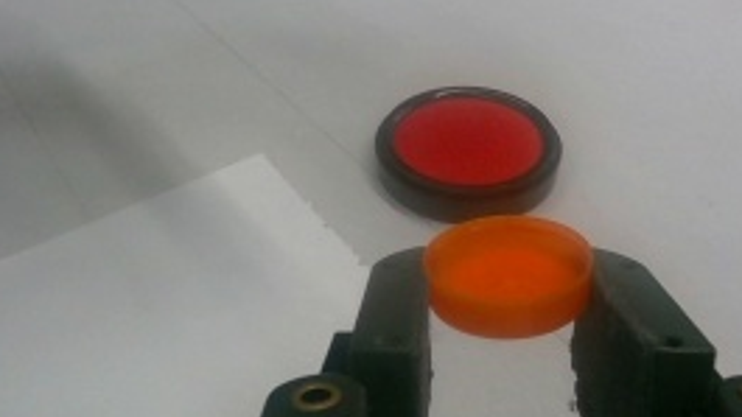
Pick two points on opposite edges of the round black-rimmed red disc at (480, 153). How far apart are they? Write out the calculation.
Real span ≈ 6.4 cm
Endpoints: (379, 153), (558, 153)
Apparent span = 558 - 379 = 179 px
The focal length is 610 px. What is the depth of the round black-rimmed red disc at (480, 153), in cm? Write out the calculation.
Distance from the camera = focal length × real span / apparent span = 610 × 6.4 / 179 = 21.8 cm
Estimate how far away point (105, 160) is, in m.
0.23
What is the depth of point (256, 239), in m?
0.20
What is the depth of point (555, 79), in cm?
27.8
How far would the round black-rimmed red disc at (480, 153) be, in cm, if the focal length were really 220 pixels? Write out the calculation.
Distance from the camera = focal length × real span / apparent span = 220 × 6.4 / 179 = 7.9 cm
